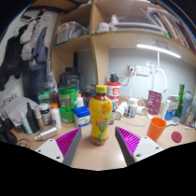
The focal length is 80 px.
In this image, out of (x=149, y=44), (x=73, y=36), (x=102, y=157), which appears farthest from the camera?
(x=73, y=36)

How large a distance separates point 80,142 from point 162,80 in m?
0.745

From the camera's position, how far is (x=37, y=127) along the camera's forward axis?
11.12 inches

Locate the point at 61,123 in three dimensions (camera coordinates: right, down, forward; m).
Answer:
(-0.194, 0.136, 0.384)

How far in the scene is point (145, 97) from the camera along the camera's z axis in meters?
0.646

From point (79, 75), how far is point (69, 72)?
0.082 meters

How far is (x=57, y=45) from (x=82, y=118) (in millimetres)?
583

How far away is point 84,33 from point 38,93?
488 mm

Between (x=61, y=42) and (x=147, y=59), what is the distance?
69.2cm

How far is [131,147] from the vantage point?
0.080m

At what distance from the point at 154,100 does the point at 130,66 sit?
345 millimetres

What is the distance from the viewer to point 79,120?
34.6 centimetres

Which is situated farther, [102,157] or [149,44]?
[149,44]

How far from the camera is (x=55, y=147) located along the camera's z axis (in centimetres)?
7.4

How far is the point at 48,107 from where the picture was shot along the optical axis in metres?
0.347

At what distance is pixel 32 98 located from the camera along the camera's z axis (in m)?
0.429

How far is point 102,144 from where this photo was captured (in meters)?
0.267

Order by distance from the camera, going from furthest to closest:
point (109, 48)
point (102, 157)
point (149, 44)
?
point (109, 48)
point (149, 44)
point (102, 157)

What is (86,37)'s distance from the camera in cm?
36.3

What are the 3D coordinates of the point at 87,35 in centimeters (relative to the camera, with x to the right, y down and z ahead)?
(-6.1, -35.0, 35.0)

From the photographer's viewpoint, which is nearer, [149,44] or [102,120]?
[102,120]

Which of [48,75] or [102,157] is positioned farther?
[48,75]

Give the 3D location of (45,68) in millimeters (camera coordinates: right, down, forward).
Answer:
(-379, -209, 466)
